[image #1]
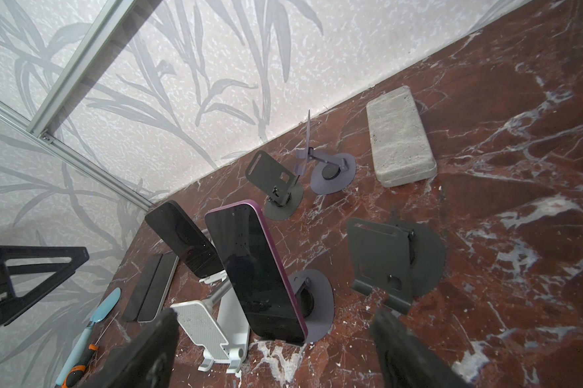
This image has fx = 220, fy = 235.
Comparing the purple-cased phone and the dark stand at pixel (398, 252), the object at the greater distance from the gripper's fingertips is the dark stand.
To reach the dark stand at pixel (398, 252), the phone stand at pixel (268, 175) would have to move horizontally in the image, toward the right.
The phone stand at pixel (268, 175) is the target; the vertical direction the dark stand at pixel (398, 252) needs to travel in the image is up.
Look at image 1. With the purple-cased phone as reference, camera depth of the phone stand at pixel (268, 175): farther.
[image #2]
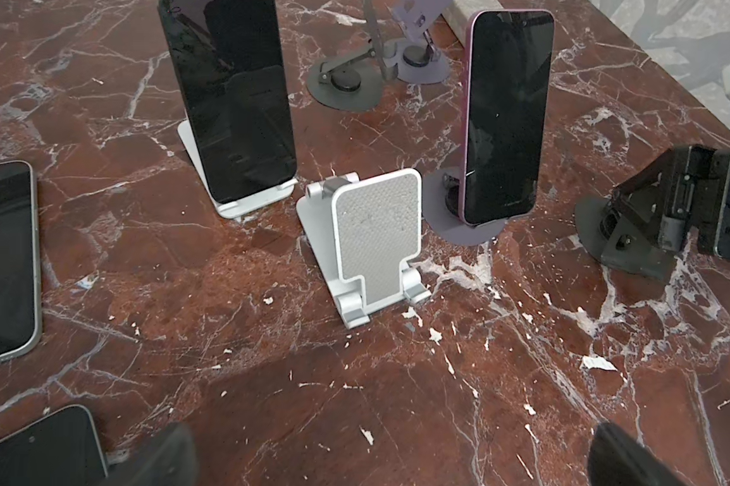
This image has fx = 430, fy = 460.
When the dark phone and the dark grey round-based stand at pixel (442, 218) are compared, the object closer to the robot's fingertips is the dark phone.
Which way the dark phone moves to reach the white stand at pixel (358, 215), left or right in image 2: right.
